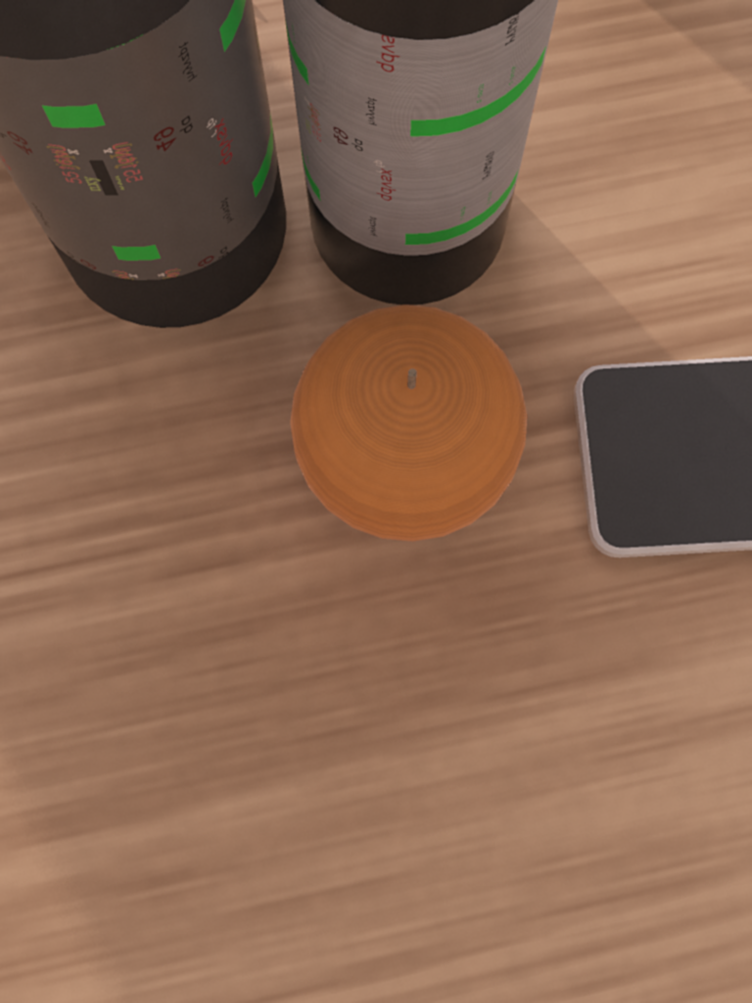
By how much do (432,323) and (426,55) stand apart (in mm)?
87

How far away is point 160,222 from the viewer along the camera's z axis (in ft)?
1.088

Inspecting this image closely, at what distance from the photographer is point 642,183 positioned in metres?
0.419

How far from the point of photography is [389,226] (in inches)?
13.80

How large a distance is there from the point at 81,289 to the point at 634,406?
21.1cm

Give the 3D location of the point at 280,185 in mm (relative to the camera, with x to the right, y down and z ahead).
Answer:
(-35, -115, 392)

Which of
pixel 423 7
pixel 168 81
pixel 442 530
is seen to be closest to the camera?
pixel 423 7

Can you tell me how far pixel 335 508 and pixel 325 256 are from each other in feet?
0.368

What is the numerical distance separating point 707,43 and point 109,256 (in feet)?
0.852

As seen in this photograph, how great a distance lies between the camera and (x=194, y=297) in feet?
1.259

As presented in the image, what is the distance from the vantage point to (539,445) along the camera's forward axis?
0.392m

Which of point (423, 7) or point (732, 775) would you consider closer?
point (423, 7)

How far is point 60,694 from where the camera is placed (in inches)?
14.56

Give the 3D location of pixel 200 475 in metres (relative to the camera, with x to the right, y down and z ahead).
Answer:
(-0.064, -0.009, 0.390)

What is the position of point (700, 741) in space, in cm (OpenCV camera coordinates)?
(11.0, 8.2, 36.5)

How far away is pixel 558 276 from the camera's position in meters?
0.409

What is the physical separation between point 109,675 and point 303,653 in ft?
0.221

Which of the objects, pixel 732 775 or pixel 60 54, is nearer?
pixel 60 54

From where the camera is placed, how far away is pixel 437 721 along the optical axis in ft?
1.205

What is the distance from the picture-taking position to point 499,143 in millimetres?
319

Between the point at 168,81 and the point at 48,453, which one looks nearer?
the point at 168,81

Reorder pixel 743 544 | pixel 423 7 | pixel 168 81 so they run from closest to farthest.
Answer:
pixel 423 7, pixel 168 81, pixel 743 544

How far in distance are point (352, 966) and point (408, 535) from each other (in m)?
0.141
